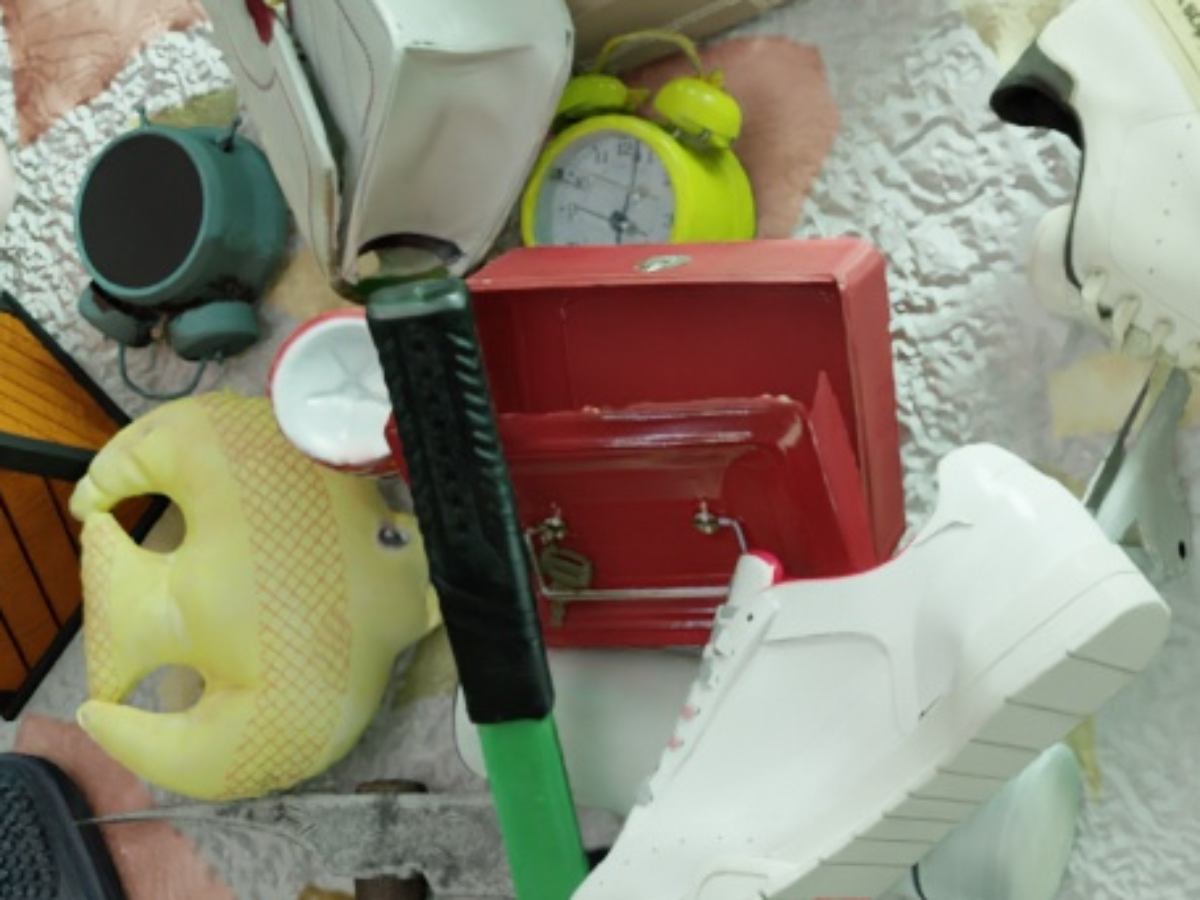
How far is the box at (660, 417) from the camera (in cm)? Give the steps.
Edges: (498, 437), (901, 437)
Real span ≈ 14.6 cm
Apparent span = 901 - 498 = 403 px
Focal length ≈ 2410 px
Depth = focal length * real span / apparent span = 2410 * 14.6 / 403 = 87.3 cm
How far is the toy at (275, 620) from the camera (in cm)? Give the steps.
Edges: (228, 391), (228, 802)
Real span ≈ 16.6 cm
Apparent span = 802 - 391 = 411 px
Depth = focal length * real span / apparent span = 2410 * 16.6 / 411 = 97.3 cm
